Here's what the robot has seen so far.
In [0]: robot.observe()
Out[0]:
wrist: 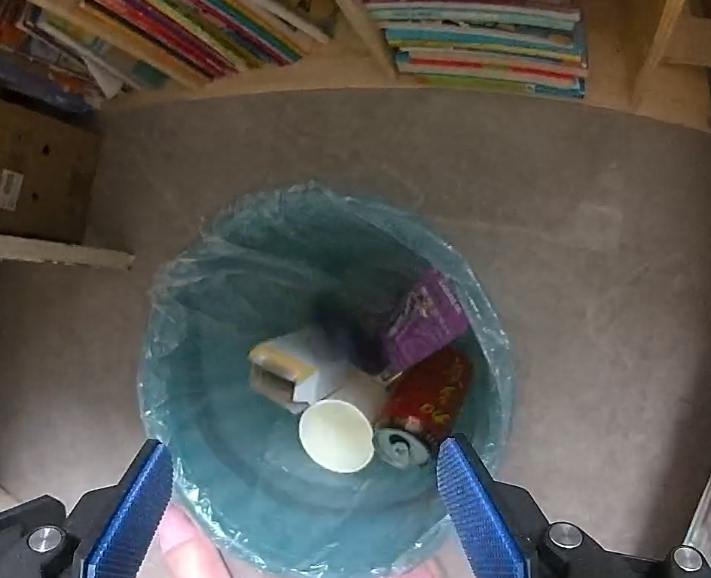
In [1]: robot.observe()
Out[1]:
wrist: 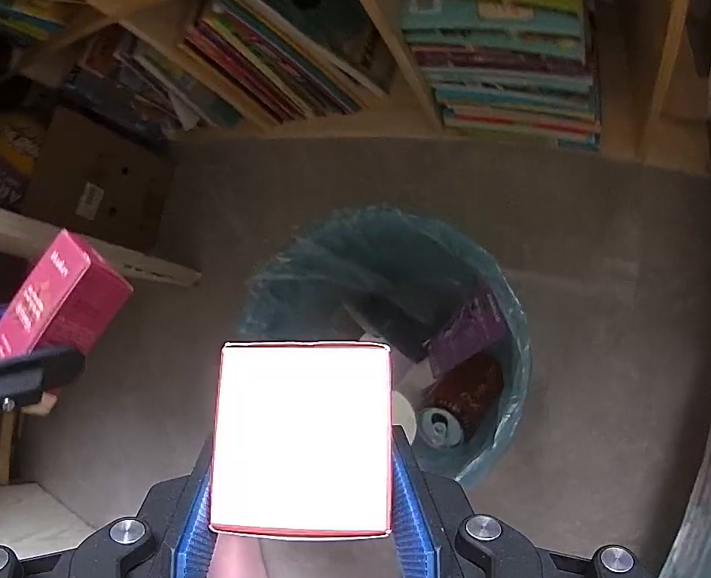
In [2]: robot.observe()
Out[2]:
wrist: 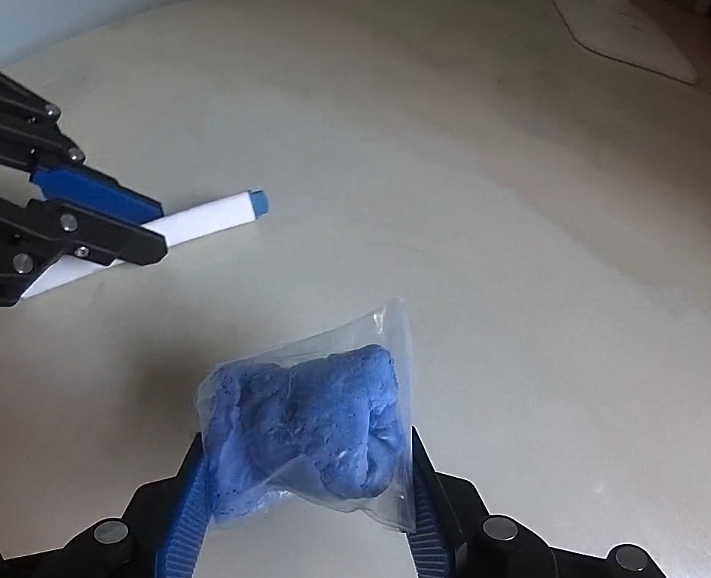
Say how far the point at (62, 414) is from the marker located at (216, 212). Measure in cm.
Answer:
10.5 cm.
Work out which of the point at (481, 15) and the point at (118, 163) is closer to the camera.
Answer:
The point at (118, 163).
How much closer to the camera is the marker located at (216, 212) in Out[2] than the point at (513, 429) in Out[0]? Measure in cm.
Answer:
28.6 cm.
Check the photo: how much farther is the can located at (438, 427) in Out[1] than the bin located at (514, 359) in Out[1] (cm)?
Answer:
13.1 cm.
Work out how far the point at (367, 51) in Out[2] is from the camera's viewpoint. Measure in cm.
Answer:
28.7 cm.
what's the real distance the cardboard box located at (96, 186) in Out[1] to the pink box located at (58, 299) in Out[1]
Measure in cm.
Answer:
66.0 cm.
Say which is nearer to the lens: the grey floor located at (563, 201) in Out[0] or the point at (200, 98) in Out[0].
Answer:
The grey floor located at (563, 201) in Out[0].
